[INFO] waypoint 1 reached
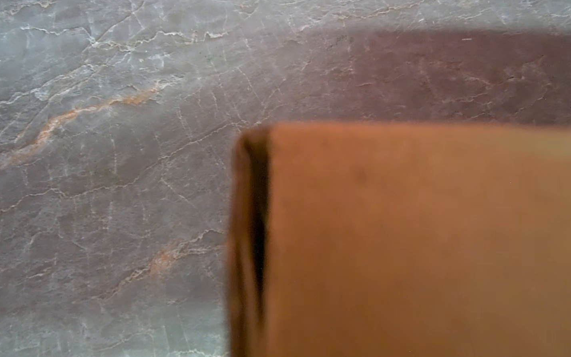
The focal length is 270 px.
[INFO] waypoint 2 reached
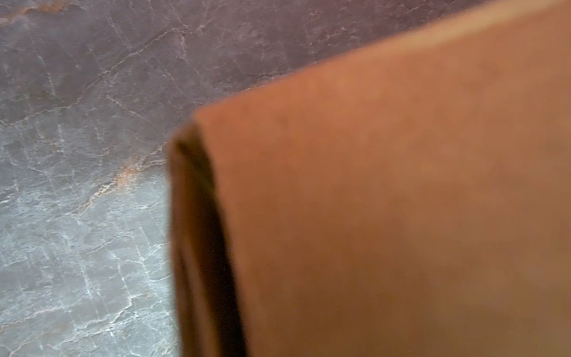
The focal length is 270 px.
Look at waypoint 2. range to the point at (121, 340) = 0.175m.
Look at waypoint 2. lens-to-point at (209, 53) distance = 0.159m.
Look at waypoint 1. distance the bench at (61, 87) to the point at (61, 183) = 0.064m.
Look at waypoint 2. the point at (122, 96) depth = 0.156m.
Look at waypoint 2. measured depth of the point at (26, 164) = 0.154m.
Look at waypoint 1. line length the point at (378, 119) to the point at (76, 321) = 0.208m.
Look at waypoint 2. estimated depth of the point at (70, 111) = 0.154m.
